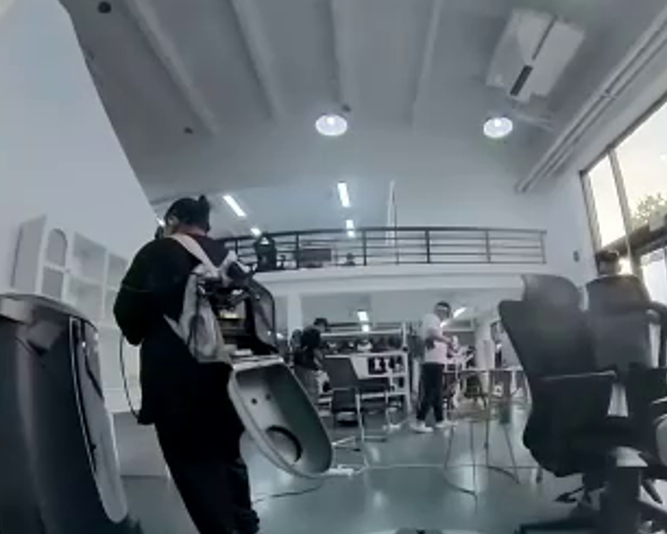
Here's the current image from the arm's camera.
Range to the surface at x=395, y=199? Its depth is about 6.607 meters.
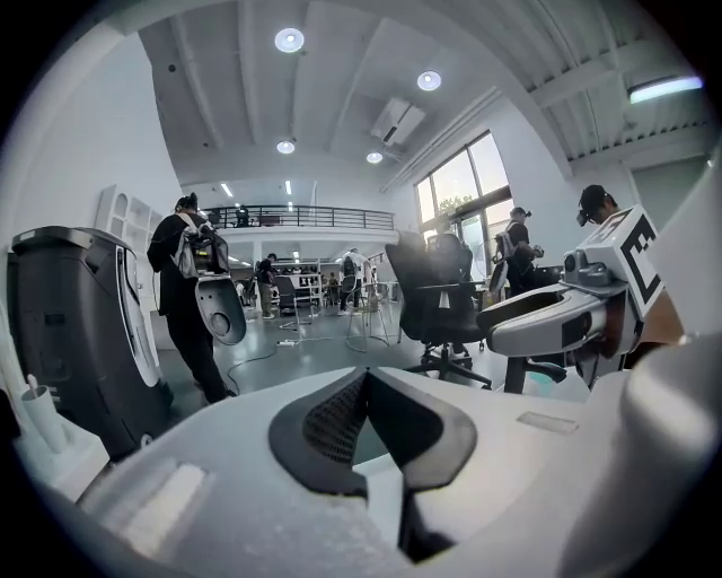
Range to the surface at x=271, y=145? Its depth is about 4.262 meters.
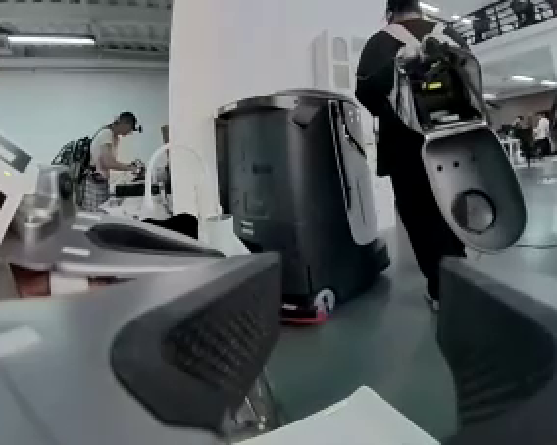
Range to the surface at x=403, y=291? Its depth is about 1.459 meters.
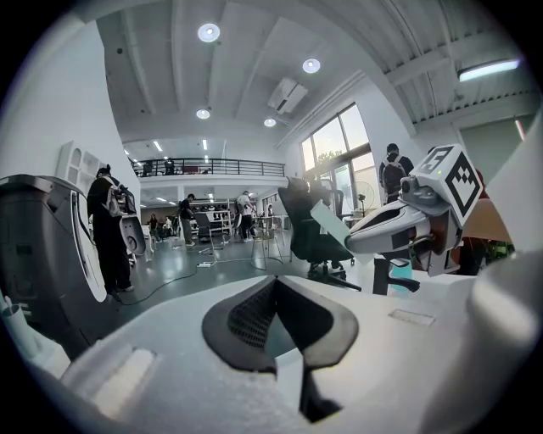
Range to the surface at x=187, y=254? Its depth is about 2.532 meters.
